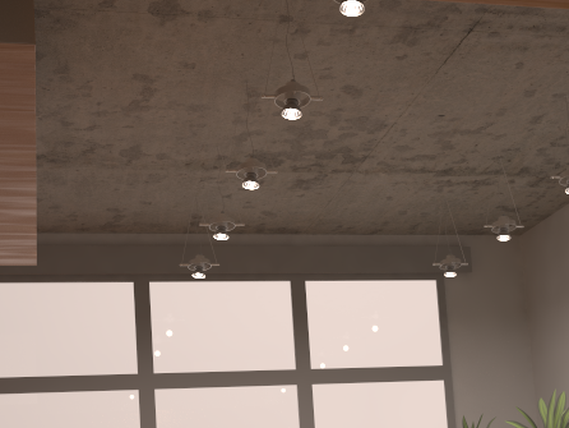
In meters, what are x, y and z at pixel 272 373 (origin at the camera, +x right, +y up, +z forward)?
(-0.08, -1.02, 7.23)

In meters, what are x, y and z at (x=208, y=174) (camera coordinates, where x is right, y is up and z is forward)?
(-0.41, 0.21, 6.28)

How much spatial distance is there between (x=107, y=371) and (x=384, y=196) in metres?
2.03

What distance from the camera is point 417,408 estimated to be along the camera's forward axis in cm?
738

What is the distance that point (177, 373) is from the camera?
710cm

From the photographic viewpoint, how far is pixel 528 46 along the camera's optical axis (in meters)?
4.91

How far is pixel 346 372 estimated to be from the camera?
24.1 feet

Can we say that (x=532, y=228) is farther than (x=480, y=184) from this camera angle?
Yes

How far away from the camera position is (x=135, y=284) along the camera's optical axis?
7.21 metres

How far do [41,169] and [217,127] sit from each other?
1.06 metres

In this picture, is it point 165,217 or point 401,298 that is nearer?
point 165,217

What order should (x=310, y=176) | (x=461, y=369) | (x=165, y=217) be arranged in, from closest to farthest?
1. (x=310, y=176)
2. (x=165, y=217)
3. (x=461, y=369)

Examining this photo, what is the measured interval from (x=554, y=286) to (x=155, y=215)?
2.62 metres

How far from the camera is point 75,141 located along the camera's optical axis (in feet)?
18.7

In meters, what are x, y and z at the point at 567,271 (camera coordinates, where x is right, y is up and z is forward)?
(1.81, -0.36, 7.19)

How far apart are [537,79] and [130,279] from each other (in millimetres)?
3068

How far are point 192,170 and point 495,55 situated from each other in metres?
1.92

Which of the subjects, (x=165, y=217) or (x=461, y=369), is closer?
(x=165, y=217)

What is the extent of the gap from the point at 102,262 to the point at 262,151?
1697 millimetres

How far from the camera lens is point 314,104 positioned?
540cm

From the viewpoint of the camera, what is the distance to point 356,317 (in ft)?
24.5

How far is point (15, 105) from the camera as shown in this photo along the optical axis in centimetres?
319

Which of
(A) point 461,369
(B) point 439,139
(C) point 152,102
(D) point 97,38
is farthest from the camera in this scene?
(A) point 461,369
